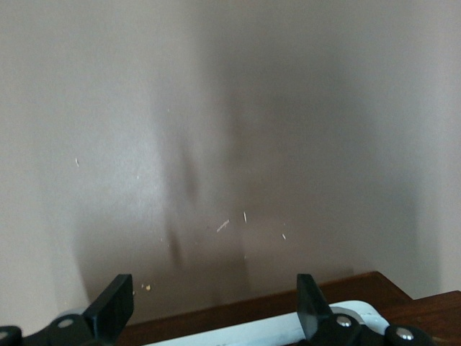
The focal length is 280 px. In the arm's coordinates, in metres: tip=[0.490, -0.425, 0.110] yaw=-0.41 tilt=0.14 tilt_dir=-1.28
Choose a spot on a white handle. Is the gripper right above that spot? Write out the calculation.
White handle: at (273, 330)
Where the gripper would land: (211, 214)
Gap right in the image ≈ 0.036 m
Gap up in the image ≈ -0.041 m
Image right, in the arm's axes = (cos(yaw), sin(yaw)) = (cos(-0.41), sin(-0.41)) = (0.917, -0.399)
Image up, in the arm's axes = (-sin(yaw), cos(yaw)) = (0.399, 0.917)
Move = gap right * image right + gap up * image up = 0.036 * (0.917, -0.399) + (-0.041) * (0.399, 0.917) = (0.017, -0.052) m
Target = tip + move = (0.490, -0.425) + (0.017, -0.052) = (0.507, -0.477) m
Distance to move = sqrt(0.017^2 + (-0.052)^2) = 0.055 m
Lined up (within 0.02 m)? 0.055 >= 0.02, so no
